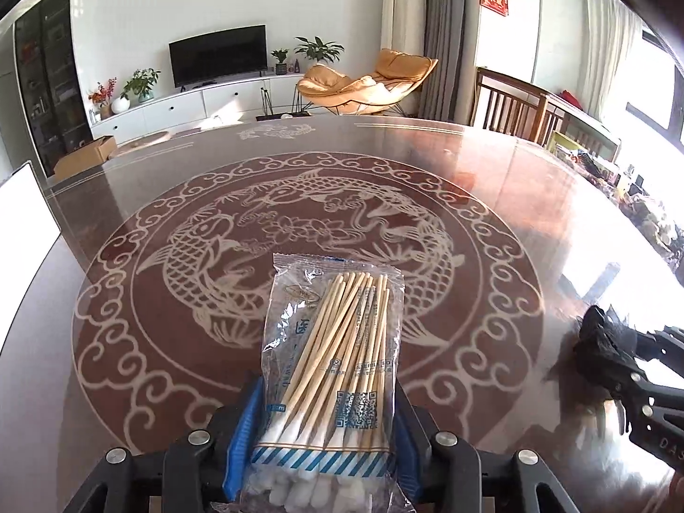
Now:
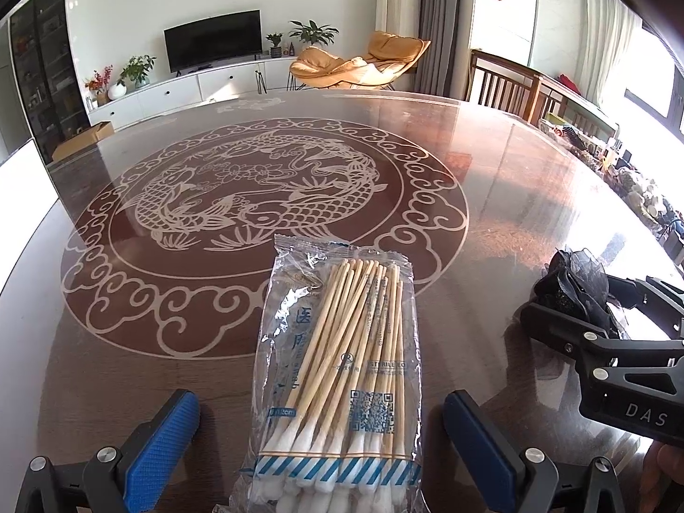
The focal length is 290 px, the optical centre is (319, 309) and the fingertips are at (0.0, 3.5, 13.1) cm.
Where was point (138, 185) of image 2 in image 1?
[160, 232]
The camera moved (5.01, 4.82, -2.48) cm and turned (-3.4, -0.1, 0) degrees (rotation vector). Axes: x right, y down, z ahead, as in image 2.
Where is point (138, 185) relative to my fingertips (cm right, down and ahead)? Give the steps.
Same point in image 1: (160, 232)
Lens distortion: too large to triangulate
Depth ≈ 22.6 cm
Right of the camera ≈ -17.9 cm
Down from the camera ≈ -12.3 cm
From the fingertips = (right, down, depth) - fingertips = (-17.9, -12.3, 22.6) - (0.0, 3.5, 13.1) = (-17.9, -15.8, 9.5) cm
Between the fingers? no
